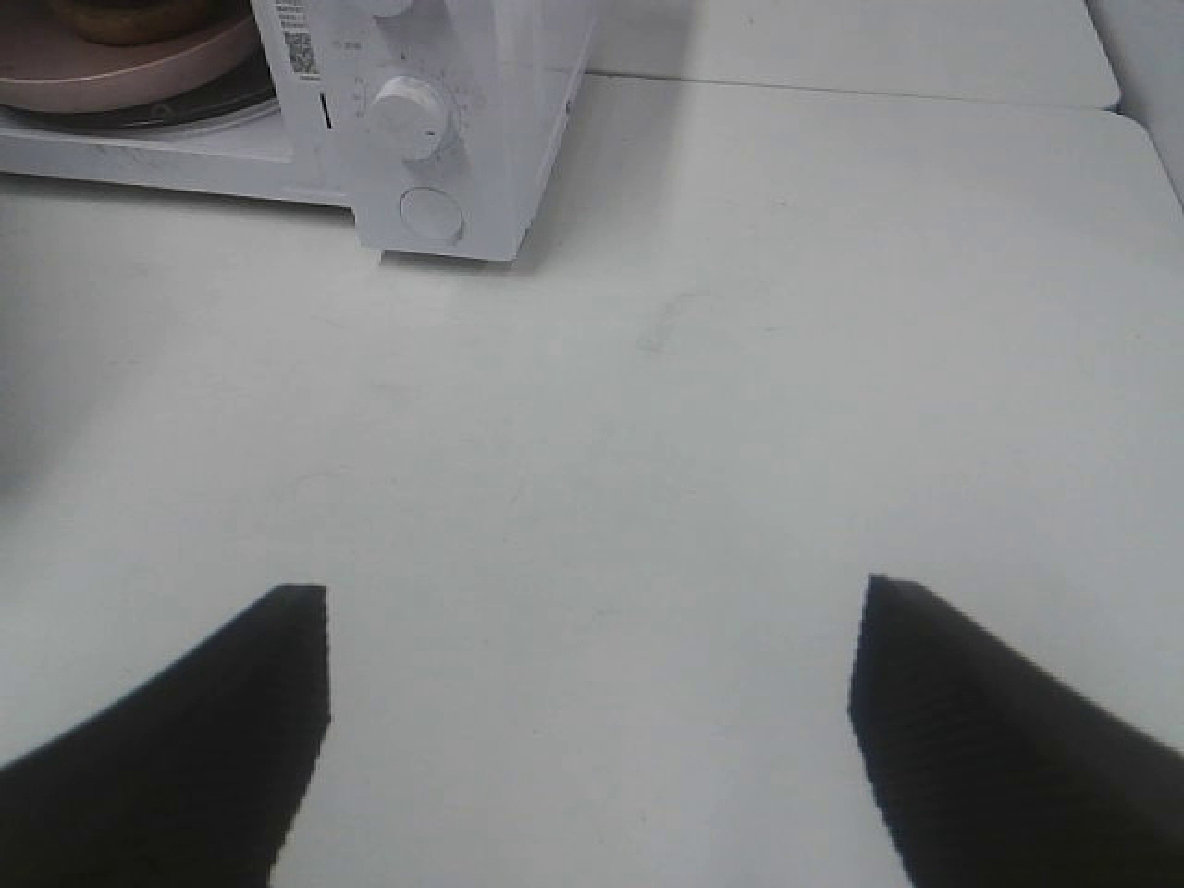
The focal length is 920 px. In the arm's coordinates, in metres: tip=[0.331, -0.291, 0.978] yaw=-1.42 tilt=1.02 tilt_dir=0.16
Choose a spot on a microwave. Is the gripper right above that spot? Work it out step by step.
Microwave: at (463, 130)
Where the gripper would land: below the picture
Gap right in the picture: about -0.062 m
Gap up in the picture: about 0.352 m
Picture right, in the arm's axes = (cos(yaw), sin(yaw)) = (cos(-1.42), sin(-1.42)) = (0.150, -0.989)
Picture up, in the arm's axes = (-sin(yaw), cos(yaw)) = (0.989, 0.150)
Move = gap right * picture right + gap up * picture up = -0.062 * (0.150, -0.989) + 0.352 * (0.989, 0.150) = (0.339, 0.114) m
New position = tip + move = (0.331, -0.291) + (0.339, 0.114) = (0.670, -0.177) m
Distance to move = sqrt(0.339^2 + 0.114^2) = 0.358 m
Lined up (within 0.02 m)? 0.358 >= 0.02, so no
